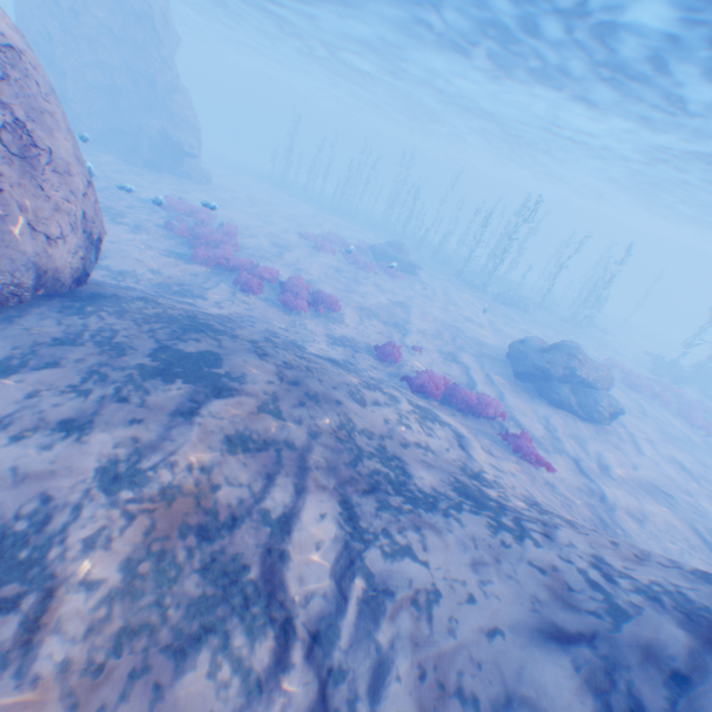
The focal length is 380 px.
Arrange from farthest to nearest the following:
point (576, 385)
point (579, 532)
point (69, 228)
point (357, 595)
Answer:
1. point (576, 385)
2. point (69, 228)
3. point (579, 532)
4. point (357, 595)

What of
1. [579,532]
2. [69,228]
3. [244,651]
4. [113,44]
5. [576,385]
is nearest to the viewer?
[244,651]

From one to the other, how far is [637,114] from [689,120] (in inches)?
97.7

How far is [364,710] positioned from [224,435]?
3.18 meters

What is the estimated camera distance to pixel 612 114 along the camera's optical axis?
68.9 feet

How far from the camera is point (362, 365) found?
11724 millimetres

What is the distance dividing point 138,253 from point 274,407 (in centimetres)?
1135

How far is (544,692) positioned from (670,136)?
28.0 meters

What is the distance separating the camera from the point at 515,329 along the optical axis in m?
24.5

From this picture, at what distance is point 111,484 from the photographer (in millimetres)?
3879

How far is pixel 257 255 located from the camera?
18.6 m

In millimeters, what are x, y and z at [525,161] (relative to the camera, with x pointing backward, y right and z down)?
(-45668, 20644, -23658)

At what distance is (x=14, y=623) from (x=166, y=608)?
1.09 m

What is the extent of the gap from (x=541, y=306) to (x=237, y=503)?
35672 millimetres

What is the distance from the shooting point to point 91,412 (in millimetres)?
4544

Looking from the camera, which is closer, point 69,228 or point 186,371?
point 186,371

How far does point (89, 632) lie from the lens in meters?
3.02

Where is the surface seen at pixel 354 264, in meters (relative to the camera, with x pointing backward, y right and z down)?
(-24.02, -0.12, -5.83)

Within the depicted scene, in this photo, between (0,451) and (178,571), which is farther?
(0,451)

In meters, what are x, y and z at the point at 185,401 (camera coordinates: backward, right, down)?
(-5.15, -2.35, 0.62)

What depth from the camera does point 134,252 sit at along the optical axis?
1370 centimetres

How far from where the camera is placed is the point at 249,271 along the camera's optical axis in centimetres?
1514

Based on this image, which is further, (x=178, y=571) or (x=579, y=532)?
(x=579, y=532)
